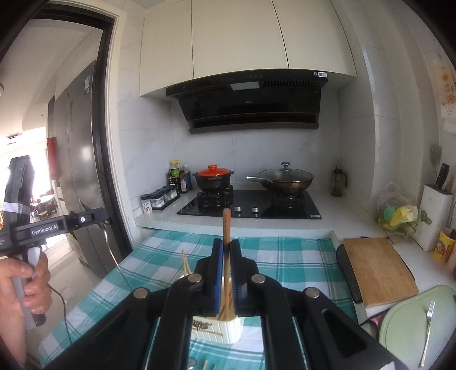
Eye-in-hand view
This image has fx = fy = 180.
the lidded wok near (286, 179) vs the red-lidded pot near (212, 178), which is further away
the red-lidded pot
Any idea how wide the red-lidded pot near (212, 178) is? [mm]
202 mm
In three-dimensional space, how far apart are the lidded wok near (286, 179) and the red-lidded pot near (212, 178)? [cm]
39.8 cm
